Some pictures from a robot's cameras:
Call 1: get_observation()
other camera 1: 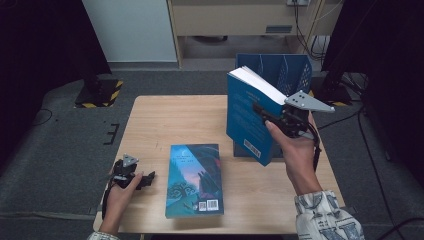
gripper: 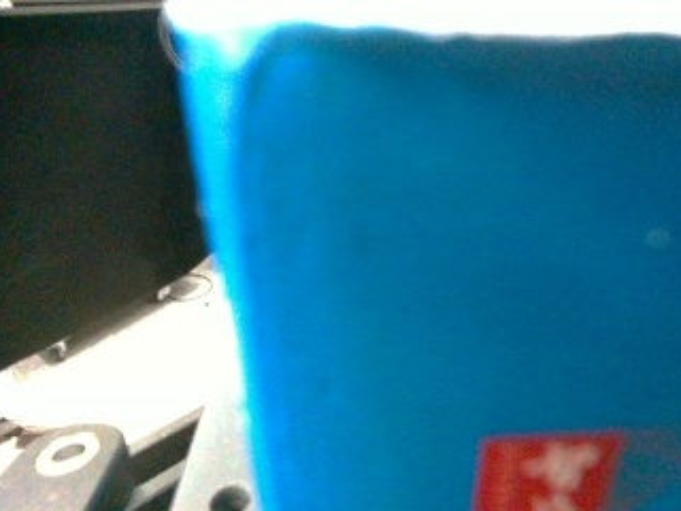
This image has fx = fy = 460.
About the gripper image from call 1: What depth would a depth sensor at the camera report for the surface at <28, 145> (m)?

It's roughly 1.28 m from the lens.

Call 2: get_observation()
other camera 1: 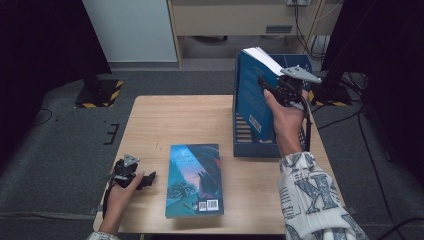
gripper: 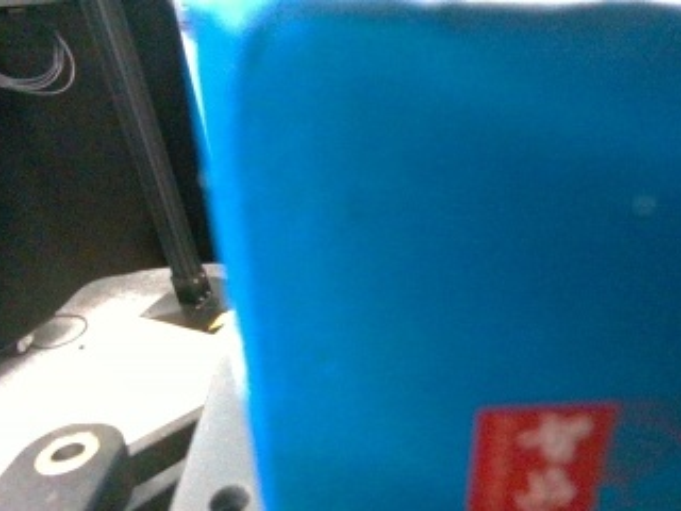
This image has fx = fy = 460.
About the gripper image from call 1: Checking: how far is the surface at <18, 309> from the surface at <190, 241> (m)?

~0.57 m

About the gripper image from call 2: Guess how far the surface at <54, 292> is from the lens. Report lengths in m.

The surface at <54, 292> sits about 1.61 m away.

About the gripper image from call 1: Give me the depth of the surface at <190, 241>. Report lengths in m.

Depth: 1.79 m.

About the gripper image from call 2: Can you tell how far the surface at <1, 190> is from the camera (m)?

The surface at <1, 190> sits about 1.38 m away.

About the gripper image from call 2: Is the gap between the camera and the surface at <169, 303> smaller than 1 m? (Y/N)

N

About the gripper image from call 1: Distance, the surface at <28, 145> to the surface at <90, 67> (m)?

Roughly 0.27 m.

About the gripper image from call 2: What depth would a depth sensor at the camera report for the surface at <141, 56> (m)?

Roughly 1.38 m from the viewpoint.

